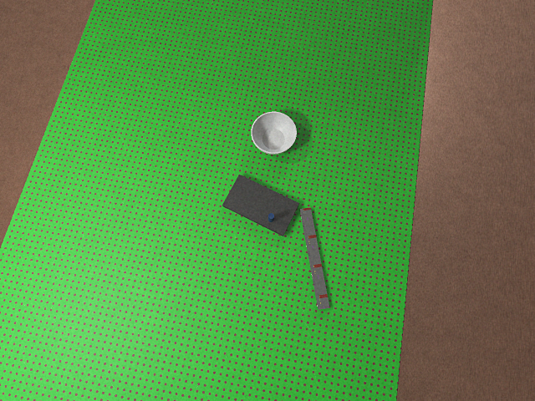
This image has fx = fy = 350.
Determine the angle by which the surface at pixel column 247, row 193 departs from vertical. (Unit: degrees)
90
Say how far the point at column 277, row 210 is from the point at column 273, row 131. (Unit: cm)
20
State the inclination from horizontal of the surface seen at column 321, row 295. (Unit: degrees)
1
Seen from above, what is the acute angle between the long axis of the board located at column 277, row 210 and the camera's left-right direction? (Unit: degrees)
27
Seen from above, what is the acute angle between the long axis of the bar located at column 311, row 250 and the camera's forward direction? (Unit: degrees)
8
